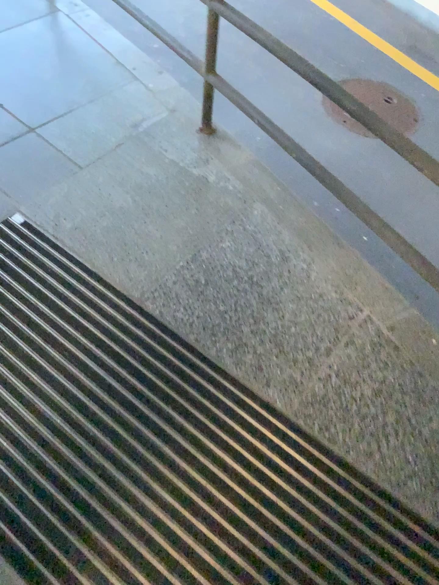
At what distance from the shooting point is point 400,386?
1.33 metres

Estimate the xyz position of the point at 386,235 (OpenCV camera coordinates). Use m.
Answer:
(0.48, -0.15, 1.40)

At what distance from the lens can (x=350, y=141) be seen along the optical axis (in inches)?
139

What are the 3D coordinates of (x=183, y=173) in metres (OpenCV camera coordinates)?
(-0.13, -0.41, 1.78)

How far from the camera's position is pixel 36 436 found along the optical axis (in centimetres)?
117

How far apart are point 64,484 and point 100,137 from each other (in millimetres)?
1270

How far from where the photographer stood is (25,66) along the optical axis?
6.90 ft

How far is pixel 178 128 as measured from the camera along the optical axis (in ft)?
6.35

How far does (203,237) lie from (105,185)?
0.41 metres

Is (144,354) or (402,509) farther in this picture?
(144,354)

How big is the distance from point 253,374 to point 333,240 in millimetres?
613

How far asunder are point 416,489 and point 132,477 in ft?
2.22

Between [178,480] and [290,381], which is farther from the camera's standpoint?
[290,381]

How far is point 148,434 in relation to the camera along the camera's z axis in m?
1.20

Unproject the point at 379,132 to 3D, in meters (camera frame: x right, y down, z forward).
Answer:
(0.36, -0.34, 1.08)

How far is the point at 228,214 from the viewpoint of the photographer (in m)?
1.67

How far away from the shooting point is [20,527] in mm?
1052

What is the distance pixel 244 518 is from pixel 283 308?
1.95 feet

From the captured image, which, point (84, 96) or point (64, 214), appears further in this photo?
point (84, 96)

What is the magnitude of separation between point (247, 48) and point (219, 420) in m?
3.57

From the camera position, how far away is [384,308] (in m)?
1.49

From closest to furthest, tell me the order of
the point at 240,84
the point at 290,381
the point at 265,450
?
the point at 265,450
the point at 290,381
the point at 240,84

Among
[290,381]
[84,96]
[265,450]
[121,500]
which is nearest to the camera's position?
[121,500]
